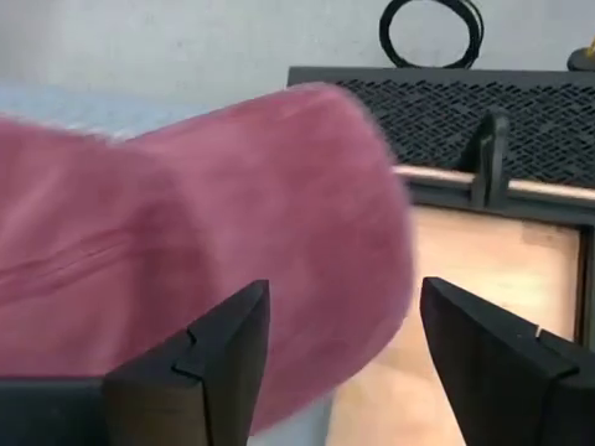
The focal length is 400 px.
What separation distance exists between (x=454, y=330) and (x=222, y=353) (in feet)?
0.165

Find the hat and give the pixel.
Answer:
(144, 248)

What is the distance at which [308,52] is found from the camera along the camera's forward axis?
1.319 meters

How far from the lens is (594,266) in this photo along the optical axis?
26.2 centimetres

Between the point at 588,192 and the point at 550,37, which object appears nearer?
the point at 588,192

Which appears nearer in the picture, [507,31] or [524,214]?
[524,214]

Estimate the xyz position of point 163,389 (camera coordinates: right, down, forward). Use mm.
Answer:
(-15, 19, 45)

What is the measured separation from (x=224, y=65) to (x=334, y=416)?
1296mm

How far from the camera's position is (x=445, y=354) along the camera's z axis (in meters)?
0.090

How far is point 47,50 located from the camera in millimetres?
1517

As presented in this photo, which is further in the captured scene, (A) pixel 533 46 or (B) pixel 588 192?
(A) pixel 533 46

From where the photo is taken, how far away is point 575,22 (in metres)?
1.175

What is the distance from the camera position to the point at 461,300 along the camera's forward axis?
87 mm

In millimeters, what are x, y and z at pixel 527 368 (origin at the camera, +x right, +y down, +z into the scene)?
(36, 23, 61)

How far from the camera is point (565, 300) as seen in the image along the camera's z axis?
0.287m

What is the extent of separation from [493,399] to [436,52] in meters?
1.321

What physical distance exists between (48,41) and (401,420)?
1805mm

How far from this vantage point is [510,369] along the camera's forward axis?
0.217 feet
